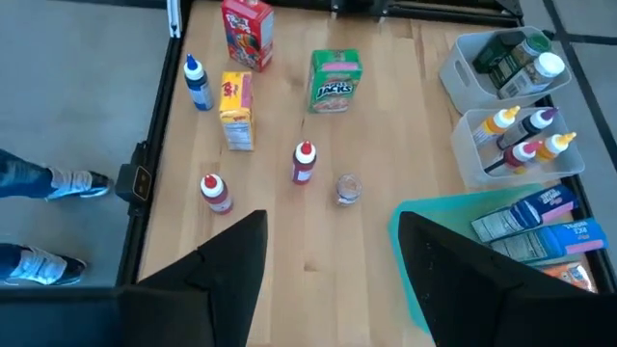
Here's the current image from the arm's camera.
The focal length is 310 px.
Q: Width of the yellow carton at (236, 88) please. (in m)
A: I'd say 0.041 meters.
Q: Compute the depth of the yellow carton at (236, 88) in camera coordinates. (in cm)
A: About 43.0 centimeters.
